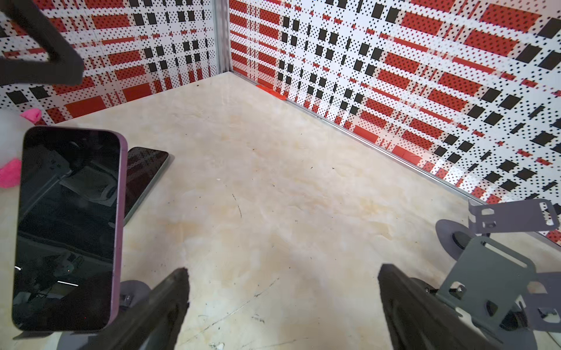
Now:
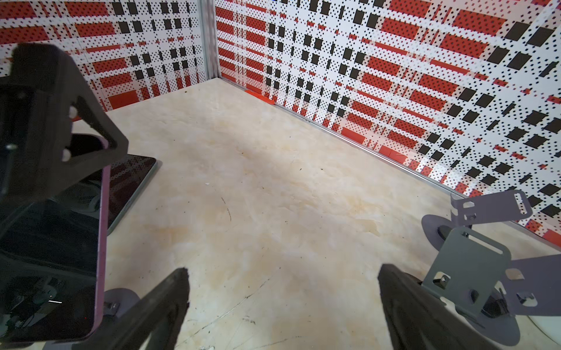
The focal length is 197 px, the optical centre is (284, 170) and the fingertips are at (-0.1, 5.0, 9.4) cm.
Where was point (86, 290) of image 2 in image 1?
[104, 276]
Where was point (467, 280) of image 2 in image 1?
[484, 291]
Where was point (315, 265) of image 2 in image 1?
[325, 266]
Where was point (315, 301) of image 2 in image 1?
[324, 303]
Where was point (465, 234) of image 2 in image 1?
[482, 242]
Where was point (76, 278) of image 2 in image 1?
[94, 263]
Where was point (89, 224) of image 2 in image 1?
[103, 212]
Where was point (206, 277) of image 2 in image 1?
[216, 274]
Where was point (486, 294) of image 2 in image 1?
[506, 308]
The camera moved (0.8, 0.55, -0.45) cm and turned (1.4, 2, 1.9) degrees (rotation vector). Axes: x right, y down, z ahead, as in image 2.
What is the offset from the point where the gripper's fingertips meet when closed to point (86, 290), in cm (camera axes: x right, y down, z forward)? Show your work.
Match in image 1: (104, 276)
Lens distortion: small
Corrected for the turn = (104, 276) rotated by (-1.4, -2, -1.9) degrees = (92, 292)
Disparity in x = 92 - 86 = 6 px, too small to triangulate
Depth ~ 15.0 cm
Right of the camera ~ -15.1 cm
Down from the camera ~ 8.6 cm
Offset = (right, down, depth) - fingertips = (-15.1, 8.6, 15.0) - (-0.1, 5.0, 9.4) = (-15.0, 3.6, 5.6) cm
Between the fingers? no
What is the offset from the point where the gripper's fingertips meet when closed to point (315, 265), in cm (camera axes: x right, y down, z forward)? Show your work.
Match in image 1: (325, 266)
Lens distortion: small
Corrected for the turn = (325, 266) rotated by (-1.4, -2, -1.9) degrees = (322, 270)
Disparity in x = 322 - 315 = 7 px, too small to triangulate
Depth ~ 28.3 cm
Right of the camera ~ 4.5 cm
Down from the camera ~ 12.8 cm
Offset = (right, down, depth) - fingertips = (4.5, 12.8, 28.3) - (-0.1, 5.0, 9.4) = (4.6, 7.8, 18.9) cm
Between the fingers? no
